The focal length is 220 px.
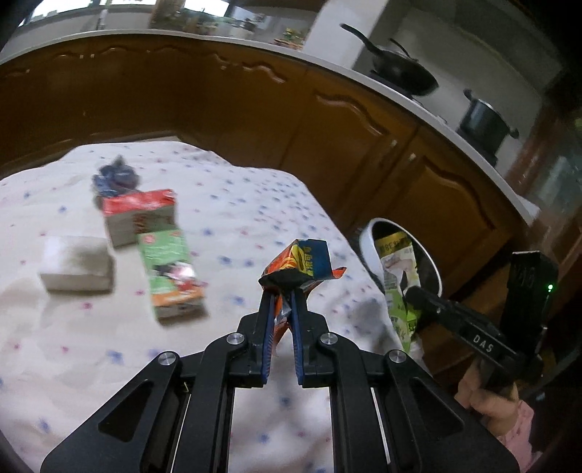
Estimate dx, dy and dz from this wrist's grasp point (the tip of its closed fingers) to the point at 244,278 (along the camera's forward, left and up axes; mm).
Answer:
(118, 40, -10)

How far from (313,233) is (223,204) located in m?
0.144

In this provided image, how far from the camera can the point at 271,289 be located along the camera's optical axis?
118 mm

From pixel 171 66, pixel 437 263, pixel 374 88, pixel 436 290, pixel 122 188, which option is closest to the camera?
pixel 122 188

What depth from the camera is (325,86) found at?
655mm

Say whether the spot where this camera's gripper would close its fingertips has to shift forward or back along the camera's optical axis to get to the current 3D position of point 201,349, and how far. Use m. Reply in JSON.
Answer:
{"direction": "forward", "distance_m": 0.046}

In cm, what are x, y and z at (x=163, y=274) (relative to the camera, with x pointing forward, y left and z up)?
(18.1, 10.5, -3.2)

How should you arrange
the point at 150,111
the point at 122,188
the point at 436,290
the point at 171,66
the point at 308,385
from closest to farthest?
the point at 308,385, the point at 122,188, the point at 436,290, the point at 171,66, the point at 150,111

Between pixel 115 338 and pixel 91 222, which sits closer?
pixel 115 338

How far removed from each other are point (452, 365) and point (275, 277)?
883 millimetres

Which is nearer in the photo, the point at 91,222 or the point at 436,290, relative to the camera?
the point at 91,222

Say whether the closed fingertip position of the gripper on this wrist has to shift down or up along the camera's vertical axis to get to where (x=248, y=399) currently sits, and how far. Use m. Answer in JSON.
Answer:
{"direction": "down", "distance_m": 0.104}

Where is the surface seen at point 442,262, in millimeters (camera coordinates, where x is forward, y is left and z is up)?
(603, -542, -79)

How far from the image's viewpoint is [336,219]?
2.715 ft

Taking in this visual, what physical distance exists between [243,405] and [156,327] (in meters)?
0.105

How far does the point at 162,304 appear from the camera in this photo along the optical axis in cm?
16.3

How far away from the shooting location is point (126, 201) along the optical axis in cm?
20.1

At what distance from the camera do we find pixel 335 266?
1.029 feet

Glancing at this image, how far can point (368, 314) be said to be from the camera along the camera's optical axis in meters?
0.274

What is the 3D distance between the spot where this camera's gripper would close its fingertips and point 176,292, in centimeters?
10.0

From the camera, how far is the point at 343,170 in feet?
2.430

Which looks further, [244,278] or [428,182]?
[428,182]

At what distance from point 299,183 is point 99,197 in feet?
1.200

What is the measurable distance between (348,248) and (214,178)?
249 mm

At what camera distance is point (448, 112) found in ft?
2.509

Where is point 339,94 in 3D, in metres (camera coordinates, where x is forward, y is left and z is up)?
(0.638, -0.203, 0.498)

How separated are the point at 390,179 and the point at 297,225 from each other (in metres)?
0.472
